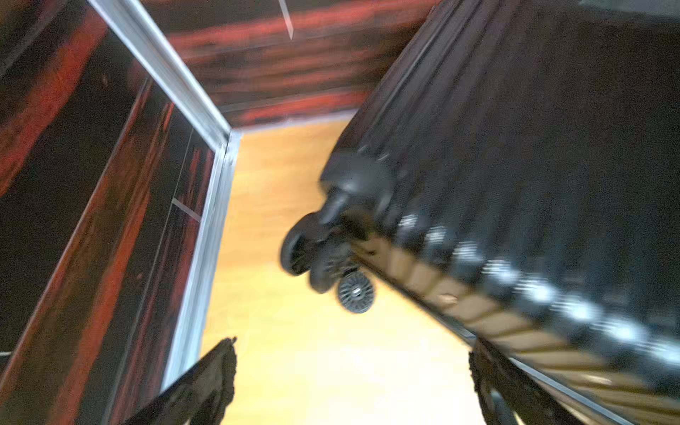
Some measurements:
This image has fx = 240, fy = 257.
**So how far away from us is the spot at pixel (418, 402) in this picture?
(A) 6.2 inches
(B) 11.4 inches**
(B)

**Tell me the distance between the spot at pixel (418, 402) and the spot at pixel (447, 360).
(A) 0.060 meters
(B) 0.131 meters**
(A)

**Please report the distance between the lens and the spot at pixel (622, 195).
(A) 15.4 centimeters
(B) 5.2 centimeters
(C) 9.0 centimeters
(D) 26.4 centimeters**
(A)

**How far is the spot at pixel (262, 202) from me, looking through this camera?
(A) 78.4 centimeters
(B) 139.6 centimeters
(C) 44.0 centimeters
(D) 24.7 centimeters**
(C)

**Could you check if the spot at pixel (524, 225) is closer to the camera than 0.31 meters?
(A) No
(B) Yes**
(B)

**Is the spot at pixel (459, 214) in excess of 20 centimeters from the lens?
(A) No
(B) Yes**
(A)

